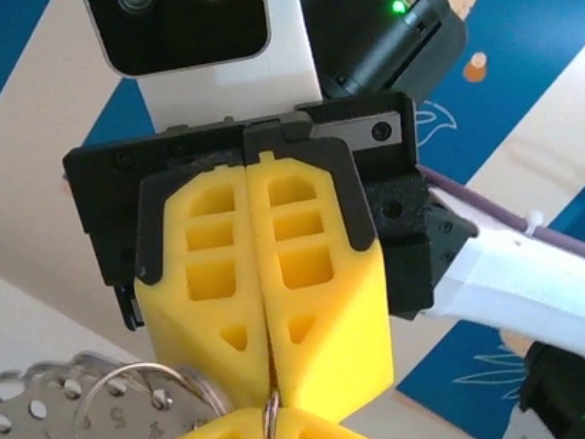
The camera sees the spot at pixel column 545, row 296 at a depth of 31.7 centimetres.
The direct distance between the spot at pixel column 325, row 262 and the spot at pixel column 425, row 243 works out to 6.5 centimetres.
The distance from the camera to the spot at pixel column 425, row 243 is 17.0 centimetres.
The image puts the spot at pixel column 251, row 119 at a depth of 15.9 centimetres.
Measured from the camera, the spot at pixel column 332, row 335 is 10.0 centimetres away.
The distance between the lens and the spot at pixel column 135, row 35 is 13.4 centimetres.
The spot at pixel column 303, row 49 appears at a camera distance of 16.3 centimetres.
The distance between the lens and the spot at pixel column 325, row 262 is 11.4 centimetres.
